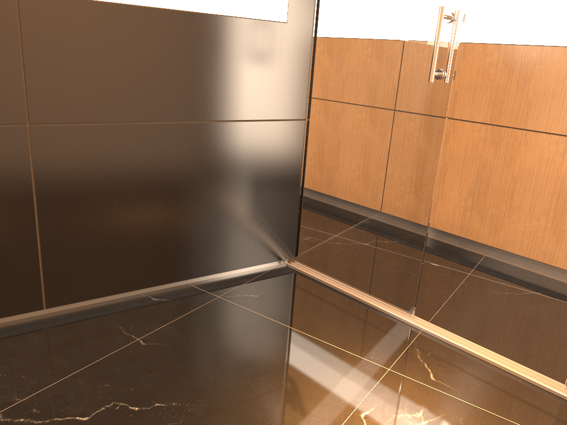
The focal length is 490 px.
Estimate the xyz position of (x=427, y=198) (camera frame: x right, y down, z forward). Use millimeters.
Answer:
(704, -66, 2396)

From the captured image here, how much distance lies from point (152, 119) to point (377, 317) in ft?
5.02

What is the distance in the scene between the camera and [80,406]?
71.6 inches

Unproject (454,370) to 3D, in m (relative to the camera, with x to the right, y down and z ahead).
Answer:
(0.76, 0.71, 2.20)

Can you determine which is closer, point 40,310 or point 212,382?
point 212,382

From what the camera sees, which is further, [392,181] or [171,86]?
[392,181]

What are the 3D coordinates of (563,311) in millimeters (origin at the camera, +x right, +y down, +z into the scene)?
(1605, 569, 2809)

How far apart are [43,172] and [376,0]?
69.3 inches

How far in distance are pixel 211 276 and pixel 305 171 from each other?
84cm

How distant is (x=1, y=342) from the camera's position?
85.0 inches

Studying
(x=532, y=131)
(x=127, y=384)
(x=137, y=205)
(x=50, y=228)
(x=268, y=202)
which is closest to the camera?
(x=127, y=384)

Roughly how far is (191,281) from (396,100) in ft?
4.92

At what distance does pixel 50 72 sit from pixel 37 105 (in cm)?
15

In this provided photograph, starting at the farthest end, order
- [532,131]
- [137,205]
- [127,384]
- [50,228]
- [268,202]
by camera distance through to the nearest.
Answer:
[532,131], [268,202], [137,205], [50,228], [127,384]

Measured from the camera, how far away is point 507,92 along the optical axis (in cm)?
321

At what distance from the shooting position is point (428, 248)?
3.62 metres

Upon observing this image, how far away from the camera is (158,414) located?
1.81 m

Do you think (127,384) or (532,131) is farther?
(532,131)

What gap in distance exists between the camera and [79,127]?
2.19 metres

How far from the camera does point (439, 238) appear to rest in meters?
3.79

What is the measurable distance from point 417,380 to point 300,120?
1.54 meters

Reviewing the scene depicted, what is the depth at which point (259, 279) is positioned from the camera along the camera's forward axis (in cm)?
293

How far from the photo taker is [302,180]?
2976mm
